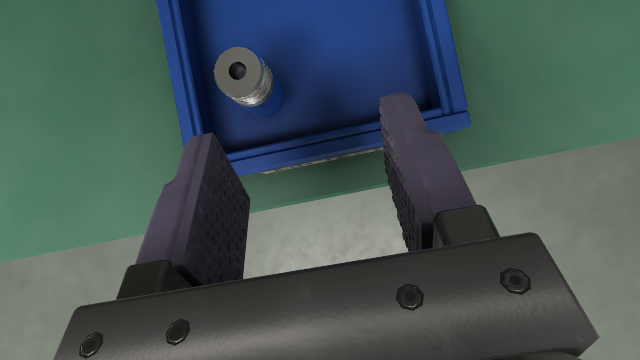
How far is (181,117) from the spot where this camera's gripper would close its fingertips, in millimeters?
100

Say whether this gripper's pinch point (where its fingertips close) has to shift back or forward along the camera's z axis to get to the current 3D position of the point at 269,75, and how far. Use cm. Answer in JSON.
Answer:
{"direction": "forward", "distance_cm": 4.2}

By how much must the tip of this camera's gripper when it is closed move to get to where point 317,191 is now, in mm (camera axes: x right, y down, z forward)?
(3, 17, 80)

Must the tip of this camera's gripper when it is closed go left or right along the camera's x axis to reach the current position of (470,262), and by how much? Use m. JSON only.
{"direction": "right", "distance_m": 0.032}

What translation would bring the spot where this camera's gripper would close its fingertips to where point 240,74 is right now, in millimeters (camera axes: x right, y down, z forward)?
(-35, -44, 45)

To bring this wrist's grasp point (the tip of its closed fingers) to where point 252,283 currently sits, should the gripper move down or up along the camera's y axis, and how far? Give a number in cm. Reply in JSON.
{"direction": "down", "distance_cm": 3.0}

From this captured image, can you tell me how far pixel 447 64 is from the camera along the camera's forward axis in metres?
0.180

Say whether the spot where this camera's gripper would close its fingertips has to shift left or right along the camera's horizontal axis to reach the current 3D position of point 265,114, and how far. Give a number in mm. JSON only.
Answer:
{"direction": "left", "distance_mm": 27}

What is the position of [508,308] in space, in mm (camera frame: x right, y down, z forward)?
(30, 21, 56)

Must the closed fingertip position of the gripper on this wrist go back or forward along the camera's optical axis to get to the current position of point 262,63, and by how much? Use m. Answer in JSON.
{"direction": "forward", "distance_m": 0.031}

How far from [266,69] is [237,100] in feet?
0.068

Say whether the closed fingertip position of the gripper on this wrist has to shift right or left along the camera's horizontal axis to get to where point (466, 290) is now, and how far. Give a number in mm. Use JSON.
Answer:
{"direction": "right", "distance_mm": 30}

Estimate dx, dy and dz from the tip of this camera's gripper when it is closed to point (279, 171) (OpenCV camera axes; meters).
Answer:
(-0.020, 0.004, 0.083)

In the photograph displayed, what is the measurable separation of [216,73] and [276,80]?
0.117 feet

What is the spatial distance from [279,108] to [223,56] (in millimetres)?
51

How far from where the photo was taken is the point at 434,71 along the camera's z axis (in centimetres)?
18.1

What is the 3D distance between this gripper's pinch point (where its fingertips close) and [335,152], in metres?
0.057

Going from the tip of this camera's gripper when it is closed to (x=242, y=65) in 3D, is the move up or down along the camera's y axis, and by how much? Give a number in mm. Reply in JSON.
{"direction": "up", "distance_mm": 45}

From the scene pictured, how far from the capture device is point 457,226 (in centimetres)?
7.4

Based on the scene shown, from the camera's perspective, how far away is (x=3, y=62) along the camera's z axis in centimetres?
23.4
